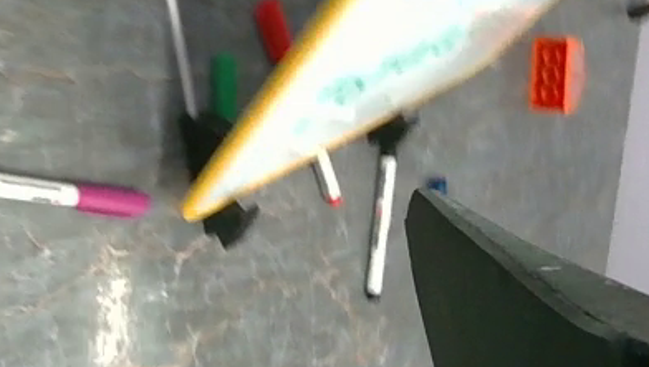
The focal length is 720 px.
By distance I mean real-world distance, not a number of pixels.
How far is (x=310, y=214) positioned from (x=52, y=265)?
0.182 meters

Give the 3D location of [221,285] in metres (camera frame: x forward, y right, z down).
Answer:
(0.413, -0.060, 0.058)

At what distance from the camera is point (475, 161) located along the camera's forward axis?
0.615 m

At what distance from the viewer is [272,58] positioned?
412 mm

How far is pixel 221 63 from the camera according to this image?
380 millimetres

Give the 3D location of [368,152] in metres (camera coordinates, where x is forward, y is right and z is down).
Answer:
(0.501, 0.028, -0.022)

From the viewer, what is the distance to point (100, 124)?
1.099 ft

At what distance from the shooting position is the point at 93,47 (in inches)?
12.84

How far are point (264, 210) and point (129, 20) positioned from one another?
0.478 ft

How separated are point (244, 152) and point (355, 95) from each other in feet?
0.234

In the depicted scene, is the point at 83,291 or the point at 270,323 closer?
the point at 83,291

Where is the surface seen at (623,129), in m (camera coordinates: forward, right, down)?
(0.853, 0.325, -0.062)

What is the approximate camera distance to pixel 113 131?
0.341 m

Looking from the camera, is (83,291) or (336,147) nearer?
(83,291)

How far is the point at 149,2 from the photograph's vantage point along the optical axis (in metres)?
0.346

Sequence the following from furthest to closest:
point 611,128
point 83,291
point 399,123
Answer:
point 611,128 > point 399,123 > point 83,291

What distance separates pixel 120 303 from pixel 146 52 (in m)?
0.129

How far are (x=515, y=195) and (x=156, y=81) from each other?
410 millimetres

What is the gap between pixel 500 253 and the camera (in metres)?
0.111

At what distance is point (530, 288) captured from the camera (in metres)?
0.098

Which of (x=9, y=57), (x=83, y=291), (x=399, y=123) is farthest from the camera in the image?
(x=399, y=123)

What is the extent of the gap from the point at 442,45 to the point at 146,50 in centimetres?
15.9

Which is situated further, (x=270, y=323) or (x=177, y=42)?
(x=270, y=323)
